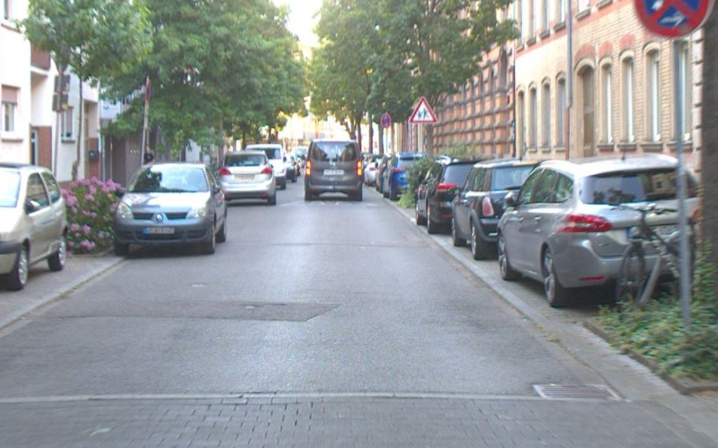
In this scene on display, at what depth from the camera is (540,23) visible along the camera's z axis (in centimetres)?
3839

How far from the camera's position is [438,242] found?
21.5 meters

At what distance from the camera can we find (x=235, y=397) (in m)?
7.99

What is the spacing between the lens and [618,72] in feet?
92.5

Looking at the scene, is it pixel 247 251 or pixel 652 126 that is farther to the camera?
pixel 652 126

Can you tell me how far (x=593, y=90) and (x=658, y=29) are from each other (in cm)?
2227

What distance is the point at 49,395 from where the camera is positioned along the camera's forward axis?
8.36 metres

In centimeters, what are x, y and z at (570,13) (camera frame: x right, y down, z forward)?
(589, -558, 3354)

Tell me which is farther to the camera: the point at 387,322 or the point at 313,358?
the point at 387,322

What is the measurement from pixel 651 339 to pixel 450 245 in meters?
10.9

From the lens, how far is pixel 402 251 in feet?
65.0

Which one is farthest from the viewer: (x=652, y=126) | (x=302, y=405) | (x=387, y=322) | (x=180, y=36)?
(x=180, y=36)

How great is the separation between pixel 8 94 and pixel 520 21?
748 inches

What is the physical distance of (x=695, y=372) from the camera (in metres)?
8.53

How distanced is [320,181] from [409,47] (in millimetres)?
5990

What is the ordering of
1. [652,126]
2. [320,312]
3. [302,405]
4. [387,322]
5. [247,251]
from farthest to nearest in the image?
[652,126] > [247,251] > [320,312] > [387,322] > [302,405]

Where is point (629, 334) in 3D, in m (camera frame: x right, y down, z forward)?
(2.20, 0.85, 9.93)

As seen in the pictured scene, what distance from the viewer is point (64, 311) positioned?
13026 mm

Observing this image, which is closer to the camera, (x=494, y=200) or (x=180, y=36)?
(x=494, y=200)

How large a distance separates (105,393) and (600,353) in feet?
12.7

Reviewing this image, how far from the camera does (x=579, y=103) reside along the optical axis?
109 feet

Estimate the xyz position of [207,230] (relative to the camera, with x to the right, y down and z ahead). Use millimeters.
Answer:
(-2422, 88, 19448)

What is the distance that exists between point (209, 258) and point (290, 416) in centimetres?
1112
